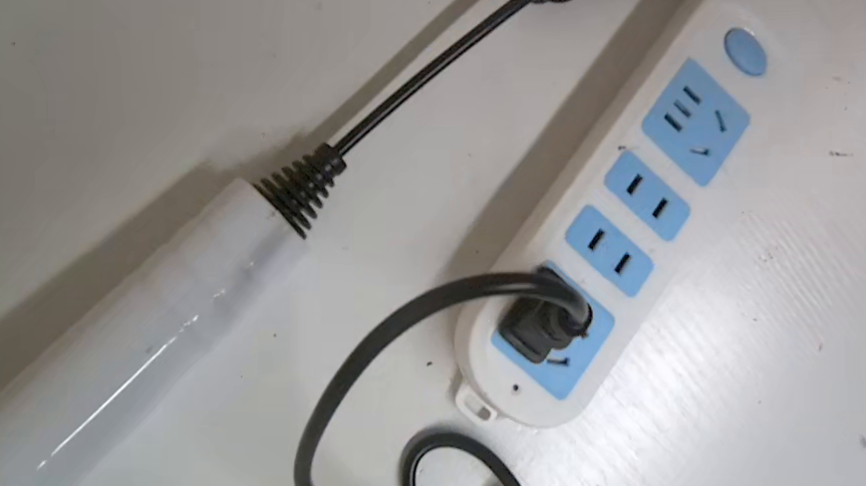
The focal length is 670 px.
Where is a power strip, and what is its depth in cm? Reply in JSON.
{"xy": [643, 194], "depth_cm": 23.9}
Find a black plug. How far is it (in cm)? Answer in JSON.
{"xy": [543, 327], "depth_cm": 22.0}
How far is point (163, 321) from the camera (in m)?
0.20
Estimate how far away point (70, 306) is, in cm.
21.7
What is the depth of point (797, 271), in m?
0.29
